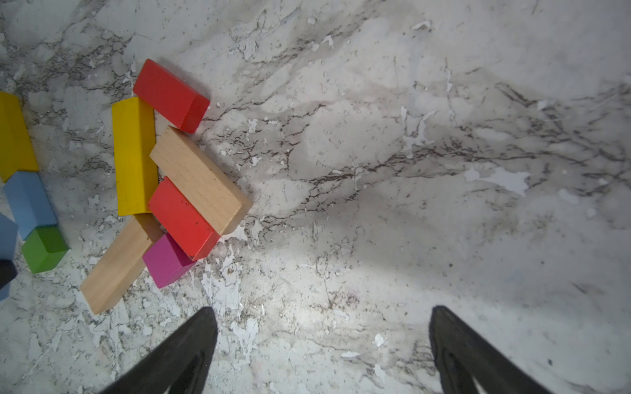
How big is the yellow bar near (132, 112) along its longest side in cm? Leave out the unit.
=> 9.1
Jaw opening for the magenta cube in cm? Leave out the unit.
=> 3.2
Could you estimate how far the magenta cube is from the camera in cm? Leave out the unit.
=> 17.3
